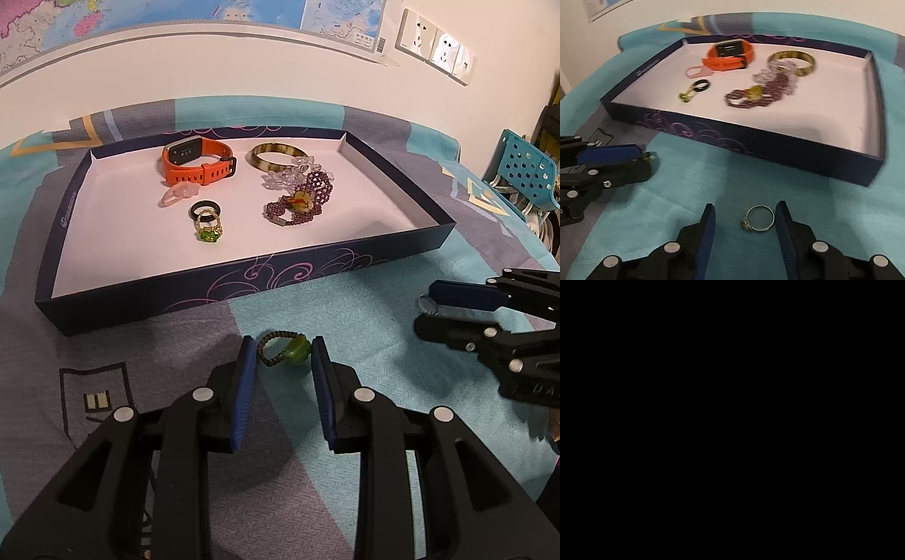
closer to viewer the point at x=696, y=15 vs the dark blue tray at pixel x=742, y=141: The dark blue tray at pixel x=742, y=141
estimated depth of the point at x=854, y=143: 14.7 cm
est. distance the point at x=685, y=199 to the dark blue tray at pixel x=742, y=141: 5.9 cm
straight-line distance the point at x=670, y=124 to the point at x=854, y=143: 15.7 cm
